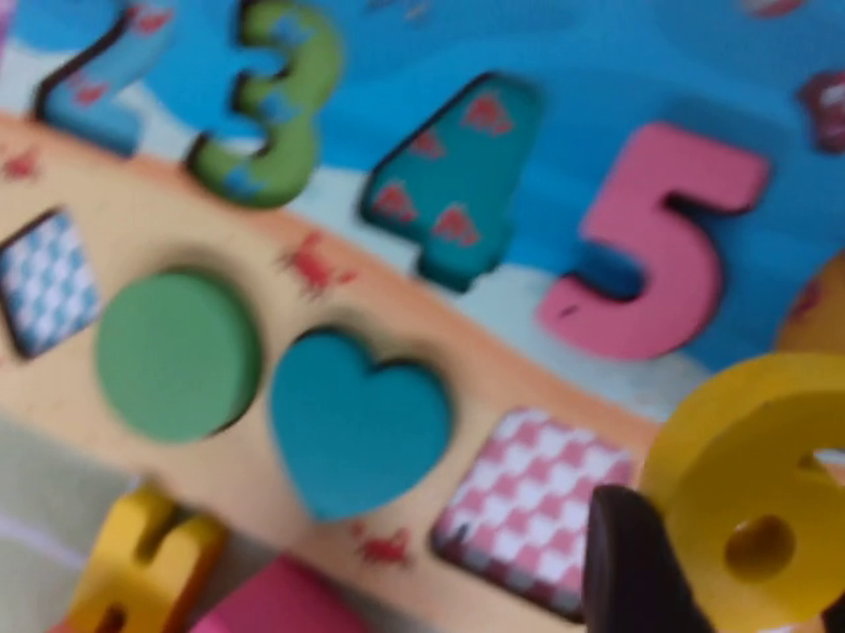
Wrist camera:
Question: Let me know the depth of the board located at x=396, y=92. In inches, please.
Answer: 5.5 inches

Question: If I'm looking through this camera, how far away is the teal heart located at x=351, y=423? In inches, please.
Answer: 5.6 inches

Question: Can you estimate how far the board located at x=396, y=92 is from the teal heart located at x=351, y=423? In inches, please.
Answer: 2.3 inches

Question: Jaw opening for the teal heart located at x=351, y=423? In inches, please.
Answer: 1.3 inches

